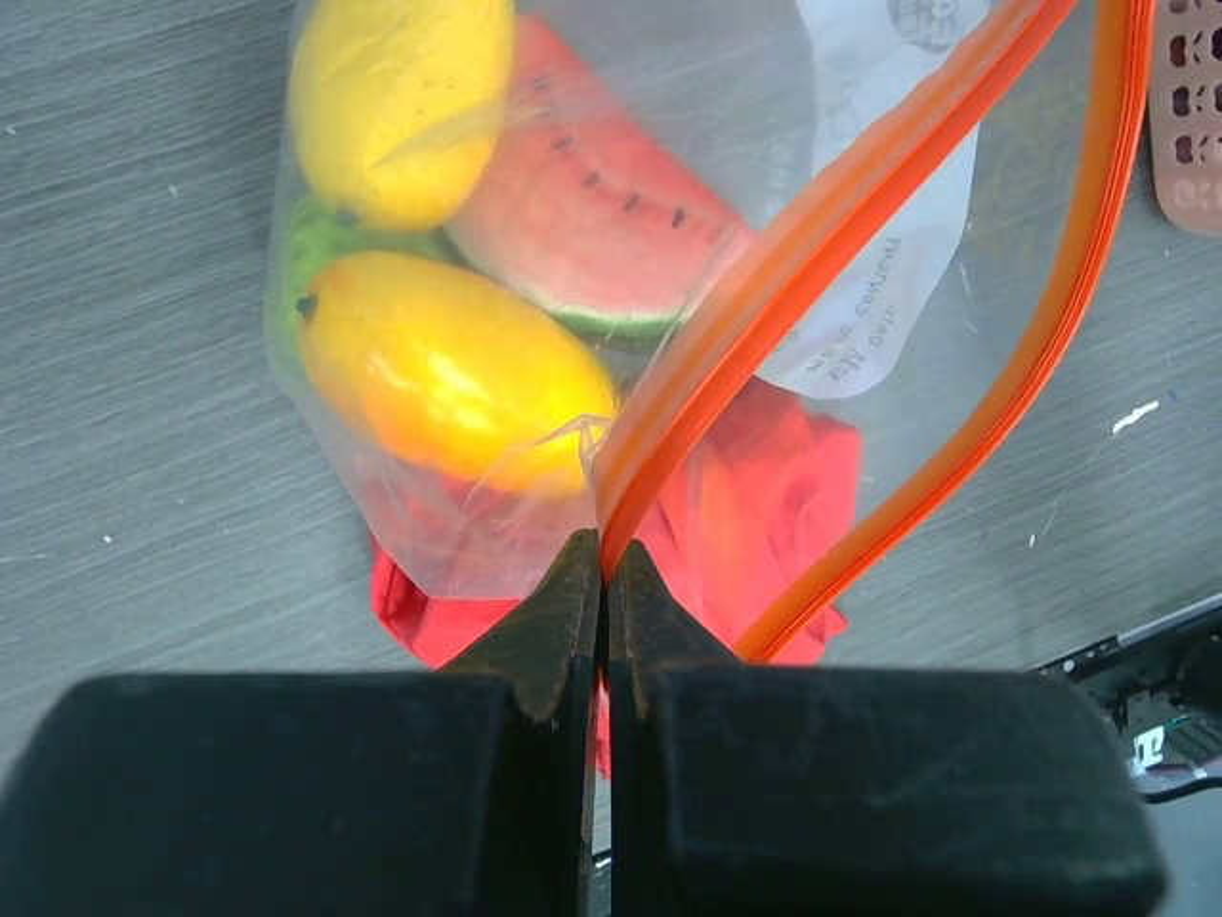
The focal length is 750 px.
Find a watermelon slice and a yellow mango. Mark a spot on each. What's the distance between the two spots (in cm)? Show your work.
Watermelon slice: at (583, 214), depth ≈ 25.8 cm
Yellow mango: at (396, 81), depth ≈ 23.5 cm
Difference across the image ≈ 6.8 cm
Depth difference = 25.8 - 23.5 = 2.3 cm
Total distance = sqrt(difference across the image^2 + depth difference^2) = sqrt(6.8^2 + 2.3^2) = 7.2 cm
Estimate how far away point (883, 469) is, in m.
0.41
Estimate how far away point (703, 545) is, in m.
0.31
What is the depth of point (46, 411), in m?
0.31
